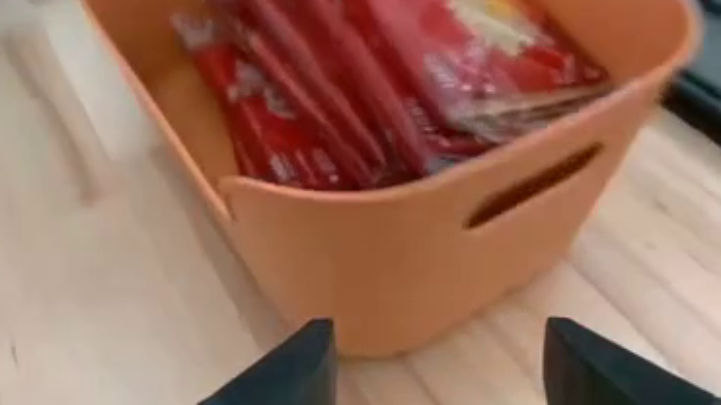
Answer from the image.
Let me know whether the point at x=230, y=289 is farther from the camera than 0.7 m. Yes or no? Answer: no
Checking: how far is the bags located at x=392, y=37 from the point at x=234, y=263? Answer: That's roughly 0.131 m.
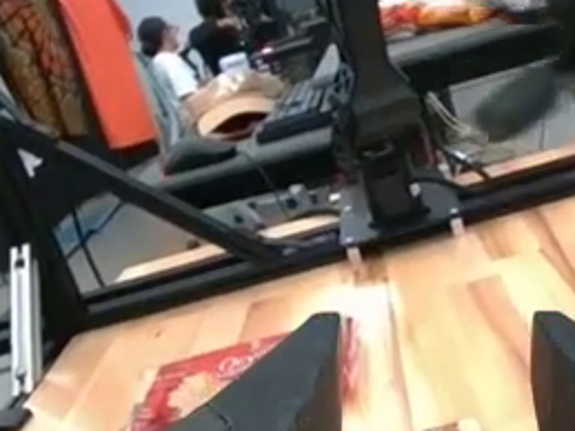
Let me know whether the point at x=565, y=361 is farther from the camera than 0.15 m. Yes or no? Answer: no
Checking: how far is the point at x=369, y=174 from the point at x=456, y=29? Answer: That's roughly 0.458 m.
